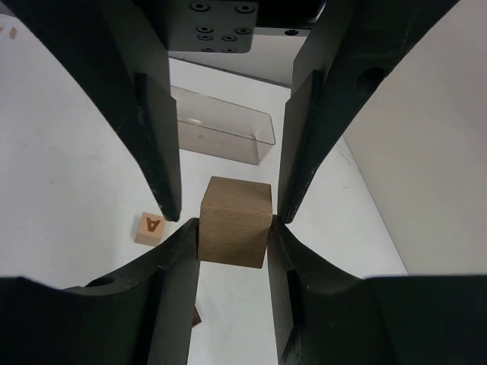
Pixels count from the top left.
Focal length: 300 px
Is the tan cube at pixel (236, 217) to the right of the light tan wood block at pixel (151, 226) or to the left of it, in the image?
right
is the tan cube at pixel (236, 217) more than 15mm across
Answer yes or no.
yes
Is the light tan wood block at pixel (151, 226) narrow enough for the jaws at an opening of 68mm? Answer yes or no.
yes
